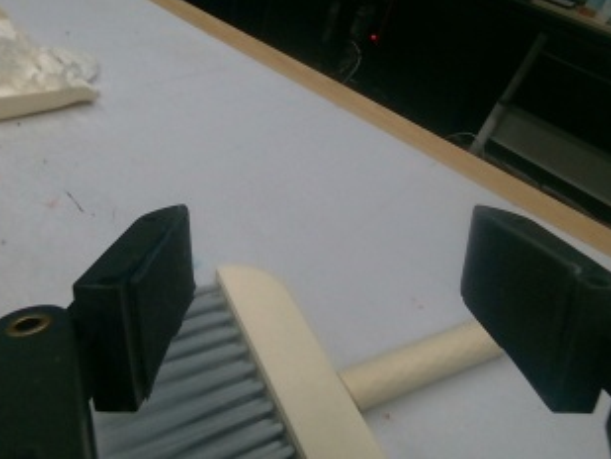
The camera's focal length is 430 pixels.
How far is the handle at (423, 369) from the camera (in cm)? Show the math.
Real size ≈ 2.2 cm
Opposite edges: (413, 342), (429, 384)
Apparent size = sqrt((429 - 413)^2 + (384 - 342)^2) = 45 px
Distance from the camera = focal length * real size / apparent size = 430 * 2.2 / 45 = 21.0 cm
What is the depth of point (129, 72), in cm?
40.5
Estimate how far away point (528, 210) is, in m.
0.41
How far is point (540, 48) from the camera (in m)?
1.34
